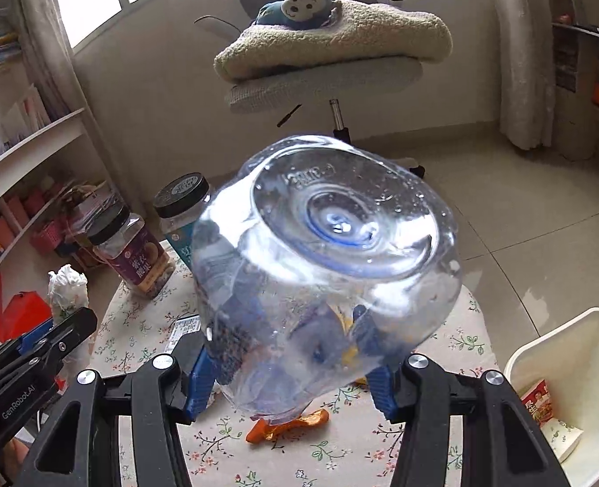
How much distance separates the camera from pixel 326,45? 44.0 cm
How far apart are pixel 266,98 and pixel 191,134 in real space, point to point? 76.5 cm
If I'm looking through this camera, how far away is pixel 266,98? 52.5 cm
Depth to pixel 247,126, please. 113.5 cm
which is nearer, pixel 108,321 or pixel 191,134 pixel 108,321
distance from camera to pixel 120,38? 76.2 cm
Estimate the distance from the camera to pixel 400,27. 38.8 cm
In three-dimensional space, how far apart are pixel 120,38 and pixel 400,27? 118.6 cm
